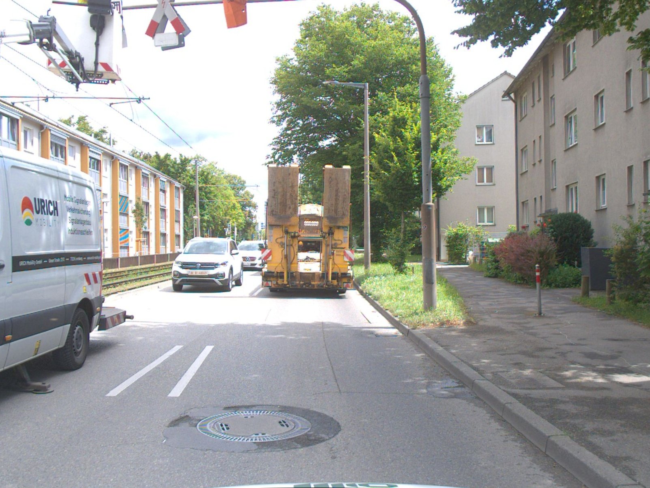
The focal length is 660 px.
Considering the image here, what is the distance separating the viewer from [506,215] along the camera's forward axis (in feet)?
145

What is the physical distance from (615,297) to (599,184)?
10.3 m

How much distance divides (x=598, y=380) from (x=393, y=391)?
210 cm

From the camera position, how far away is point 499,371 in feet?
24.2

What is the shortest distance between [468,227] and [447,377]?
37957 mm

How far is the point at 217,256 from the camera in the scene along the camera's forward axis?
64.9 feet

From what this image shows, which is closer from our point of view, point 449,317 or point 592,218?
point 449,317

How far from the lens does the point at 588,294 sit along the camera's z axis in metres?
14.5

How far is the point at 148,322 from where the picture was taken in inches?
476

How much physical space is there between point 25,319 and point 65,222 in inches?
56.2

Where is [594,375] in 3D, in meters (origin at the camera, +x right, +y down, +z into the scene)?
(2.88, 1.34, 7.07)

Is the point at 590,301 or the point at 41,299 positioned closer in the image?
the point at 41,299

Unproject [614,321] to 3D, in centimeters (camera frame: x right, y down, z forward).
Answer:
(479, 121, 1096)

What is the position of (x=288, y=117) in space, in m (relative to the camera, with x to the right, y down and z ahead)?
(-2.45, -7.98, 43.34)

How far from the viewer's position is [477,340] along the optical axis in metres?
9.46

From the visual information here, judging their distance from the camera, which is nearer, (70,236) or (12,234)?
(12,234)

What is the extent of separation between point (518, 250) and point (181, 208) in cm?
6374

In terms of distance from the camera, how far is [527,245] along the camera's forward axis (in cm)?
1927

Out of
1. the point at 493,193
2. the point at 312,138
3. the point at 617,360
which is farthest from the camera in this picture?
the point at 493,193

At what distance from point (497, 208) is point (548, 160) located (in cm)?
1574

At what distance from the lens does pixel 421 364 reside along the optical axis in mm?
8425

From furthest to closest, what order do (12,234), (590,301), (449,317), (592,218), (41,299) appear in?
(592,218)
(590,301)
(449,317)
(41,299)
(12,234)

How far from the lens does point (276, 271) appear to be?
57.9 ft
